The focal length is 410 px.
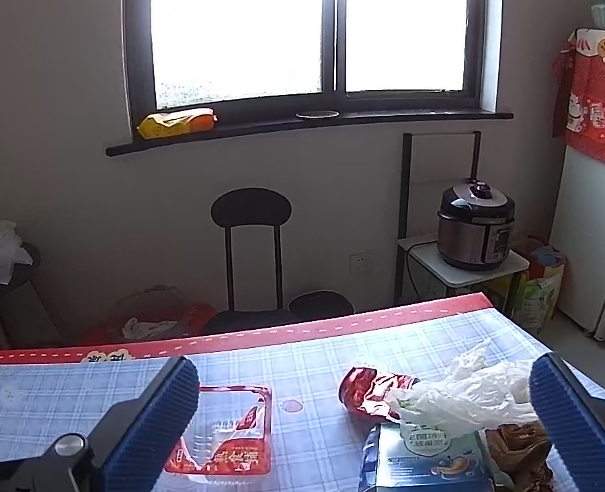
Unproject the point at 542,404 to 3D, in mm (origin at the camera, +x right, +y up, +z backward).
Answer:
(64, -44, -94)

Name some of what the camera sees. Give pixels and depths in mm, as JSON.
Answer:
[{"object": "blue checked table", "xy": [28, 406], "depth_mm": 534}, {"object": "black chair", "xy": [252, 208], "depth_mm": 1241}, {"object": "white plastic bag", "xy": [472, 391], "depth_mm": 352}, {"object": "rice cooker", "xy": [476, 223], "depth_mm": 1294}, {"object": "blue carton", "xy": [423, 470], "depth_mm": 361}, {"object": "red-rimmed tray", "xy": [224, 439], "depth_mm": 455}]

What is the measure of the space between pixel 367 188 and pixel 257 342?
99.2cm

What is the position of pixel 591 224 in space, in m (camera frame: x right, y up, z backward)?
(1.241, 0.095, -1.484)

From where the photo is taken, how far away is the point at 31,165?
1.13m

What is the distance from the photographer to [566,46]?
138.3cm

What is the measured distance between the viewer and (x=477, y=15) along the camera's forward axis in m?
1.49

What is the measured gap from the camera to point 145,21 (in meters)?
1.15

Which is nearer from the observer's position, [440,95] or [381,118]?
[381,118]

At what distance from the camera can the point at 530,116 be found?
1.60 meters

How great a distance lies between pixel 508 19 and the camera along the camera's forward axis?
1391 millimetres

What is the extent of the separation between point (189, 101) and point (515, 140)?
54.01 inches

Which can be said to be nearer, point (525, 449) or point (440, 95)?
point (525, 449)

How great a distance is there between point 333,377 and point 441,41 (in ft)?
4.97

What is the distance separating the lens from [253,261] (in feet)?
4.96

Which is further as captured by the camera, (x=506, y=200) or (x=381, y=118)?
(x=381, y=118)

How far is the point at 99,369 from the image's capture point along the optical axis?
621mm

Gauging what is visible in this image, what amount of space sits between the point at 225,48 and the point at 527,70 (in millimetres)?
1261
